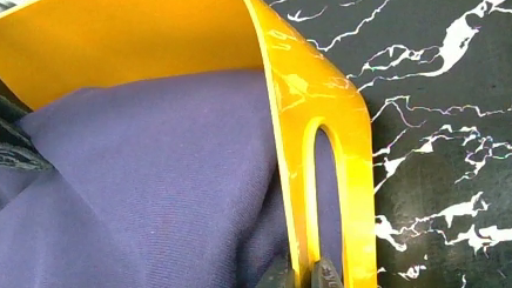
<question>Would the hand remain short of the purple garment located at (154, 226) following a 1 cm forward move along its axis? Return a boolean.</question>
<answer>true</answer>
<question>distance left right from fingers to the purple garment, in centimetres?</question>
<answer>left by 5.8 cm</answer>
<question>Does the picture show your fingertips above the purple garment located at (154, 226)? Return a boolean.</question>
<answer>false</answer>
